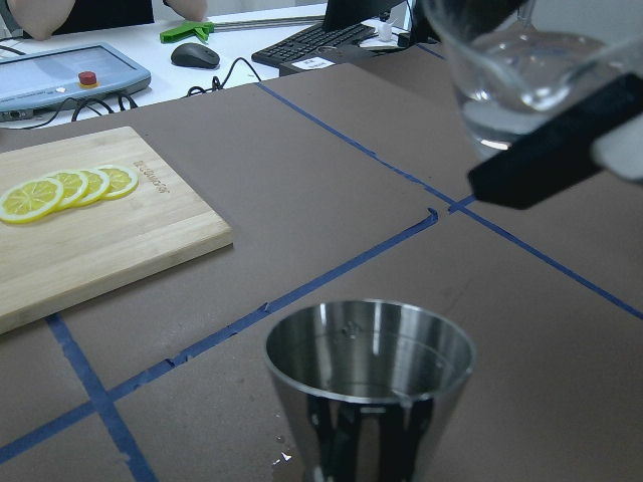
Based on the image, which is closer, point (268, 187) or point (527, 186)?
point (527, 186)

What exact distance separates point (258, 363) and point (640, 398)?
0.28 m

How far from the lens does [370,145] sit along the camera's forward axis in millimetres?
616

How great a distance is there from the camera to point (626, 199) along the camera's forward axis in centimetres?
57.0

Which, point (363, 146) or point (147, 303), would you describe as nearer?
point (147, 303)

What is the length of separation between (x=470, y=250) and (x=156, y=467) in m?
0.33

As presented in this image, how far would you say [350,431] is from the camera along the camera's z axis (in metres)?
0.10

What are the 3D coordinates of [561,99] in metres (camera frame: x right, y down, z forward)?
(0.048, -0.029, 0.093)

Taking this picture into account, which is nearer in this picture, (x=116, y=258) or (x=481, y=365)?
(x=481, y=365)

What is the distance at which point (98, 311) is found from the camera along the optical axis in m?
0.36

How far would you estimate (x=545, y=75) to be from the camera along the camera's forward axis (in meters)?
0.09

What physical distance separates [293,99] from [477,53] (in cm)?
63.9

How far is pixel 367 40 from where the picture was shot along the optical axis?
1275 mm

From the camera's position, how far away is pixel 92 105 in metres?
0.85

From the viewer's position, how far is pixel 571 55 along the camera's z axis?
92 mm

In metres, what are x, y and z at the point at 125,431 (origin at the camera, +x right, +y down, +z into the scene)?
(-0.123, 0.117, 0.290)

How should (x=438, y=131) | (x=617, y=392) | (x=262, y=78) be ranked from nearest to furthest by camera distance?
(x=617, y=392) → (x=438, y=131) → (x=262, y=78)

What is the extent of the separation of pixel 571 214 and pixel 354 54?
630 millimetres

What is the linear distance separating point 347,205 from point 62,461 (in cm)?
33.8

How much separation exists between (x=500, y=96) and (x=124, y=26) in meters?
1.39

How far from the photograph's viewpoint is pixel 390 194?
0.53 meters

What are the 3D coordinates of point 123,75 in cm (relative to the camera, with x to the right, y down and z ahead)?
(-38.0, -32.0, 89.0)

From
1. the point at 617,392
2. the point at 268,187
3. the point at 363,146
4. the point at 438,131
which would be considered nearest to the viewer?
the point at 617,392
